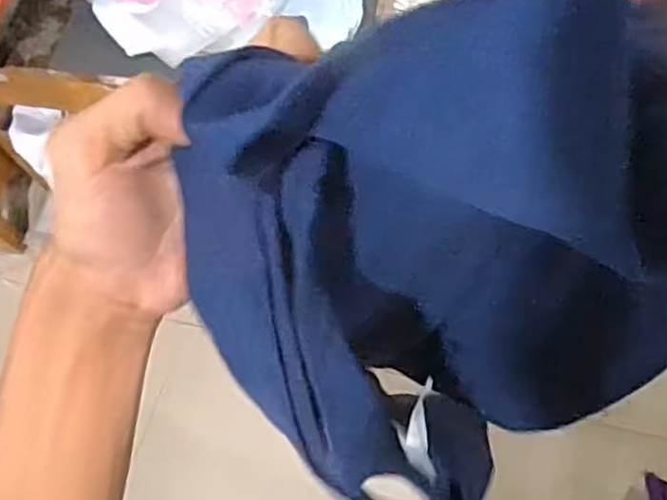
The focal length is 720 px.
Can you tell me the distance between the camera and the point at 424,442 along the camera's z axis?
0.405 m

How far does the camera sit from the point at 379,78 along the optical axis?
200 mm

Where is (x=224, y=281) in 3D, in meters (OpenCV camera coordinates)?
(-0.041, 0.011, 0.292)

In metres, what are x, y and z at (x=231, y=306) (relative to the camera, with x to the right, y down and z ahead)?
(-0.039, 0.022, 0.301)

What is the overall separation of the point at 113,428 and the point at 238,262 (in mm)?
96

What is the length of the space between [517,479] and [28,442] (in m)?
1.166

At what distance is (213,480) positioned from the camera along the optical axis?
4.864 feet

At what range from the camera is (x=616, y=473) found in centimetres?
128.9

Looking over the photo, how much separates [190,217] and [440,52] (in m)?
0.130

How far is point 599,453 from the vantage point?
4.276 ft

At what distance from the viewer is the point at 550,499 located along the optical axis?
4.279ft

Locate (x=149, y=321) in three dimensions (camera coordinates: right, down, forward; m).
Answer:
(-0.073, 0.028, 0.311)

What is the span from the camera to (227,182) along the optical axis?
242 millimetres

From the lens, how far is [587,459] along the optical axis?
1308mm

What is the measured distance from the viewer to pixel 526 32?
6.69 inches
